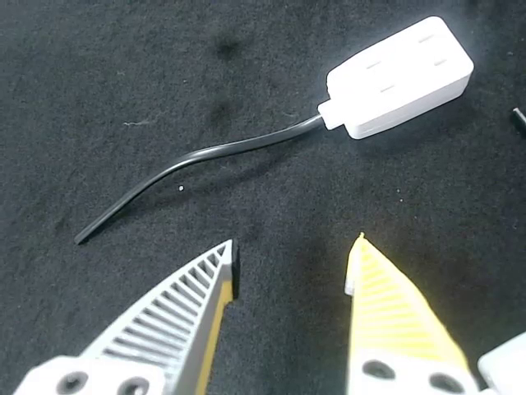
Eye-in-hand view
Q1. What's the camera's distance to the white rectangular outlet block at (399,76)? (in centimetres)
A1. 14.6 cm

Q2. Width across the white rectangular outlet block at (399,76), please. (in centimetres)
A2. 3.3 cm

